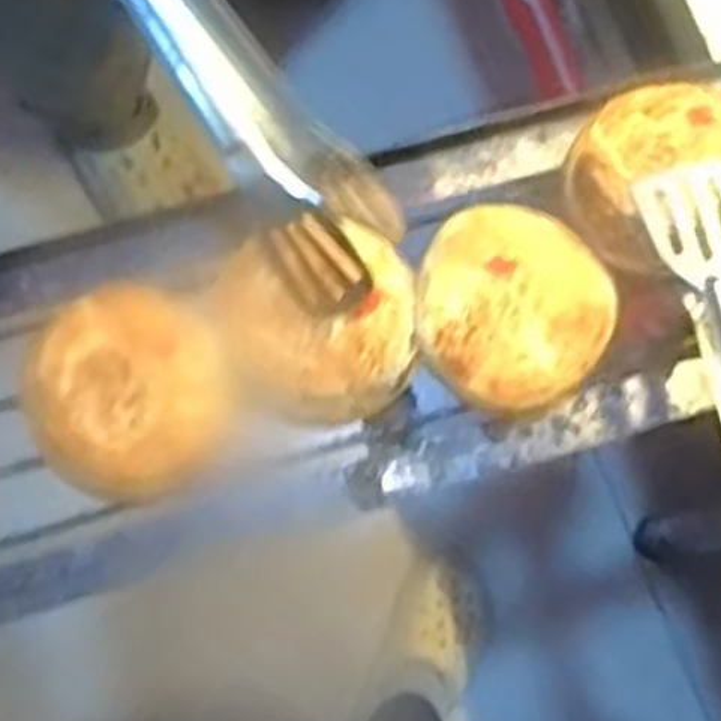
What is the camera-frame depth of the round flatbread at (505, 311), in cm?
55.4
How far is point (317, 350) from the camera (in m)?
0.53
